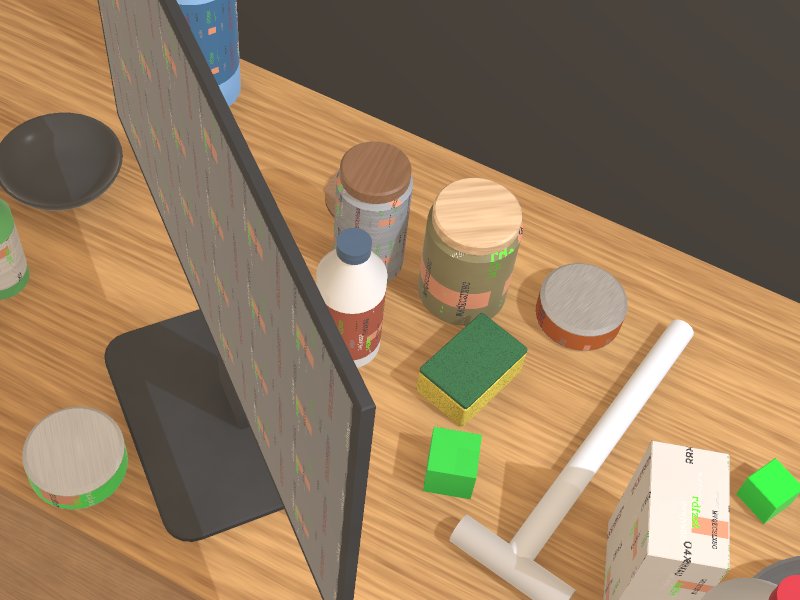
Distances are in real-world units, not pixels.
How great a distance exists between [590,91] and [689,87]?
0.440 feet

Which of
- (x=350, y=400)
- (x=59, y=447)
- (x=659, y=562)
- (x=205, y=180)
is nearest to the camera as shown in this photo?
(x=350, y=400)

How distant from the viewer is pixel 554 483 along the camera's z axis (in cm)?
104.6

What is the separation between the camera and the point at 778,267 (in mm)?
1595

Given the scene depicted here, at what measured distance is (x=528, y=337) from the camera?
115.4cm

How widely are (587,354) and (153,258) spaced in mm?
434

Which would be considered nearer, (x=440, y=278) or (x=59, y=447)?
(x=59, y=447)

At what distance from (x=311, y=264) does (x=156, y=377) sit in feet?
0.65

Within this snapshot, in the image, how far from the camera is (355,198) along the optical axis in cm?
106.8

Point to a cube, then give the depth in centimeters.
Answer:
(769,490), 104.0 centimeters

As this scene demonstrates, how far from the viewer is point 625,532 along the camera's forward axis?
963mm

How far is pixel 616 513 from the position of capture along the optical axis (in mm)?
1017

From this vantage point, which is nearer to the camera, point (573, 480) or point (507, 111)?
point (573, 480)

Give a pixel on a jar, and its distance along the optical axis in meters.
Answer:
[375,199], 1.061 meters

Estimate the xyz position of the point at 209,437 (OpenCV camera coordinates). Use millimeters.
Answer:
(-169, 122, 1057)

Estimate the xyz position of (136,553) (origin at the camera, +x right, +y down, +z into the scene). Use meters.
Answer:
(-0.221, 0.213, 1.002)

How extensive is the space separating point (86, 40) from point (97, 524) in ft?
1.93

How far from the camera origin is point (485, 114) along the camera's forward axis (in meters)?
1.65

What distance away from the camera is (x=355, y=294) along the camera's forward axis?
1.03m
